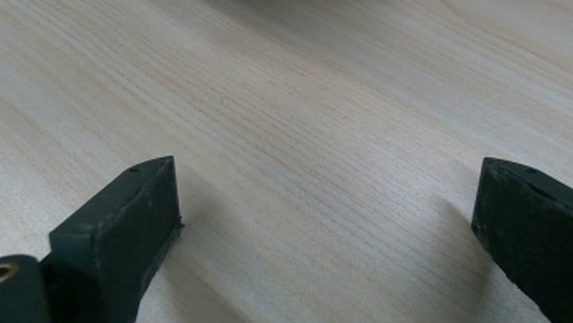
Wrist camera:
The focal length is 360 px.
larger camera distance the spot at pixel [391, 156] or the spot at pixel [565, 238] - the spot at pixel [391, 156]
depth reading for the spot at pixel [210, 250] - 0.101 meters
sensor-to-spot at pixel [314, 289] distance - 0.095 meters
